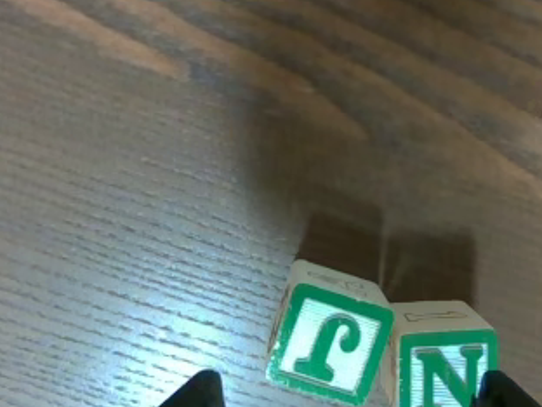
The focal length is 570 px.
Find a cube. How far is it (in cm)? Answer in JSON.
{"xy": [334, 319], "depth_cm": 15.7}
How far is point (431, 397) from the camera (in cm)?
16.1
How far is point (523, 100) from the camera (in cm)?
18.8
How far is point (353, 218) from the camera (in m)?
0.19
